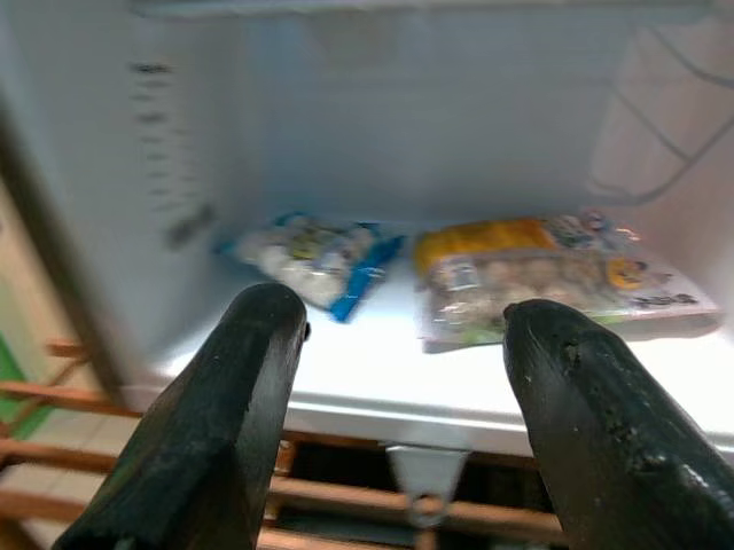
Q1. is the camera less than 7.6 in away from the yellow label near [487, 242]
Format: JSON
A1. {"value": false}

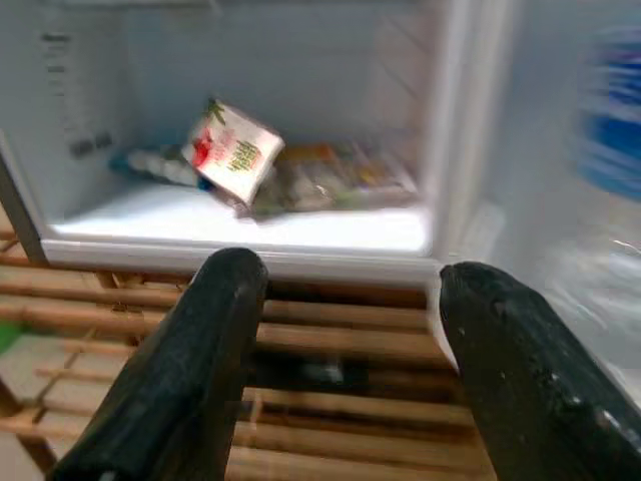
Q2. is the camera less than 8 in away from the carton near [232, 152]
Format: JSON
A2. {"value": false}

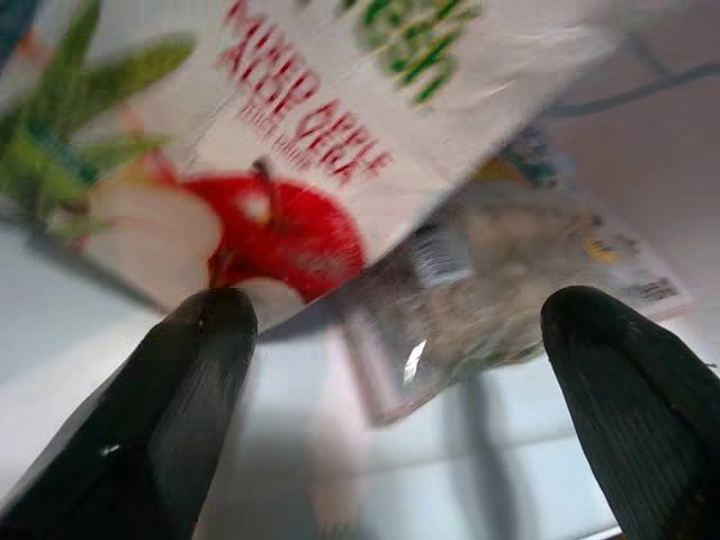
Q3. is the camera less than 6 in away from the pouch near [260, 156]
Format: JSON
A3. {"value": true}

